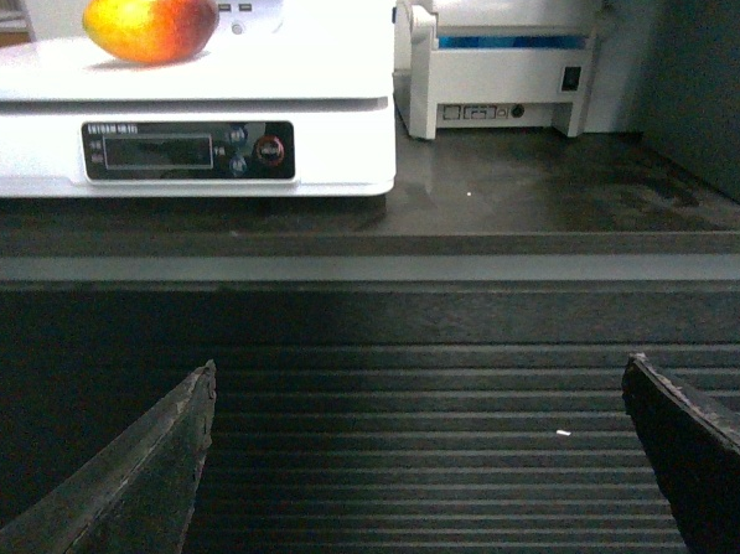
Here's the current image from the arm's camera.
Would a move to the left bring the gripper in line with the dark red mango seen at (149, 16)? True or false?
true
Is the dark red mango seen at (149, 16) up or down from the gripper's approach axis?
up
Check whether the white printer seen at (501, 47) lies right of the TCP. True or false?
true
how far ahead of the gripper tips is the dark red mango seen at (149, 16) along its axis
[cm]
29.0 cm
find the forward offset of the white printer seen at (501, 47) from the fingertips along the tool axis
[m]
0.418 m
